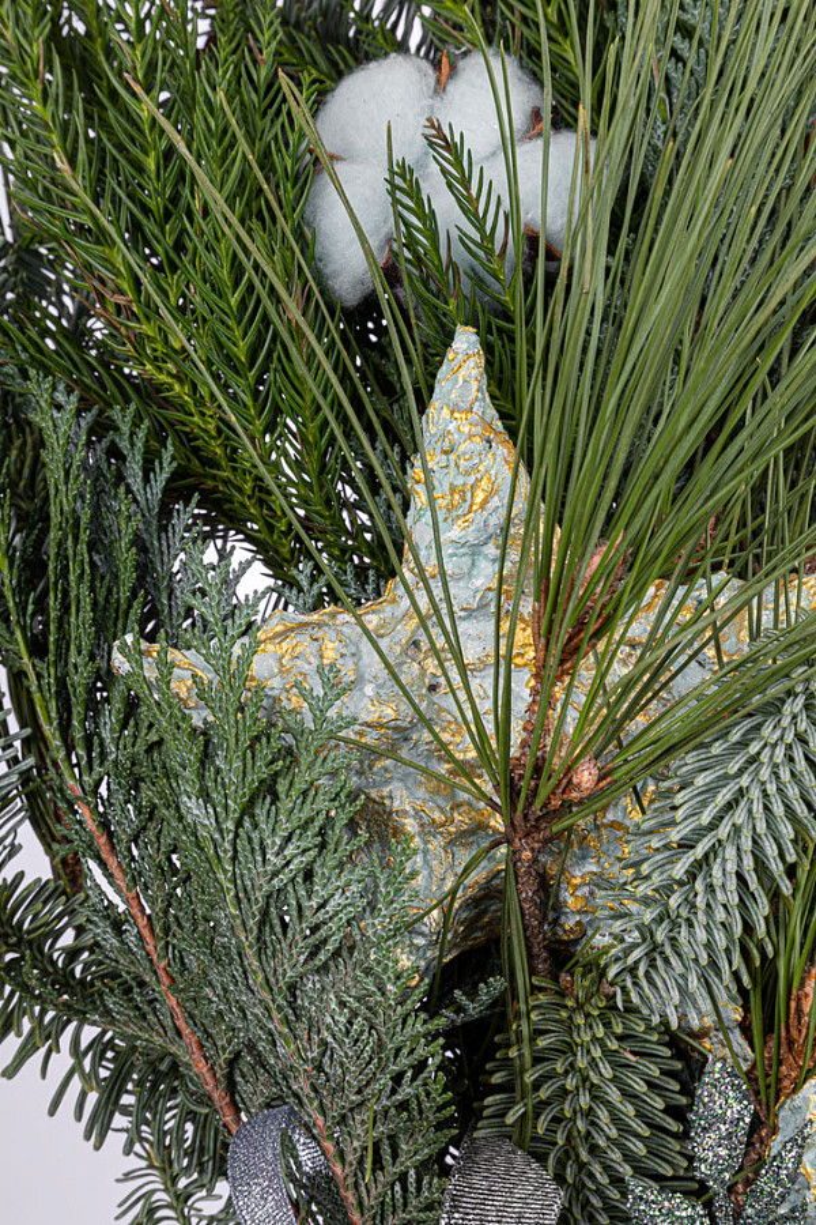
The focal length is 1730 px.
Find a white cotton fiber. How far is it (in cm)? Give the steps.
Location: (408, 117)
Edge pixels: (308, 204), (593, 142)
Size in the image = √((593 − 308)² + (204 − 142)²) = 292 px
Real size ≈ 8.2 cm
Depth = focal length × real size / size in the image = 1730 × 8.2 / 292 = 48.6 cm
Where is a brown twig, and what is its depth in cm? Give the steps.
Location: (569, 765)
Edge pixels: (532, 969), (601, 541)
Size in the image = √((601 − 532)² + (969 − 541)²) = 434 px
Real size ≈ 10.3 cm
Depth = focal length × real size / size in the image = 1730 × 10.3 / 434 = 41.1 cm
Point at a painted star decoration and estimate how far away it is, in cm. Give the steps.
Location: (414, 659)
Edge pixels: (414, 953), (463, 327)
Size in the image = √((463 − 414)² + (953 − 327)²) = 628 px
Real size ≈ 15.5 cm
Depth = focal length × real size / size in the image = 1730 × 15.5 / 628 = 42.7 cm
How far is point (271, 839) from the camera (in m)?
0.410
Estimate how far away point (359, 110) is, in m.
0.491
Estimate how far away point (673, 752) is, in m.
0.400
